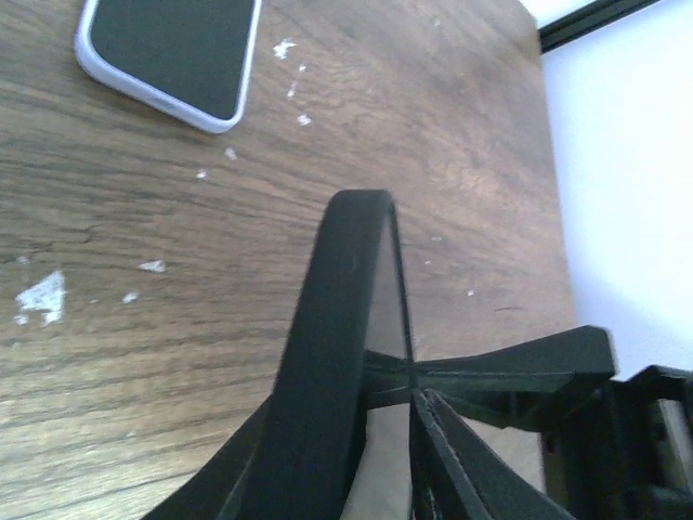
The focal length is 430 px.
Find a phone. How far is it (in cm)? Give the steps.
Position in the image: (177, 54)
Opposite edges: (81, 66), (250, 66)
Apparent size = 250 - 81 = 169 px
Physical size: about 8.2 cm
Depth = focal length * physical size / apparent size = 430 * 8.2 / 169 = 20.9 cm
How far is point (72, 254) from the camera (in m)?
0.169
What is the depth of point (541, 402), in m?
0.158
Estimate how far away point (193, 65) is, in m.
0.206
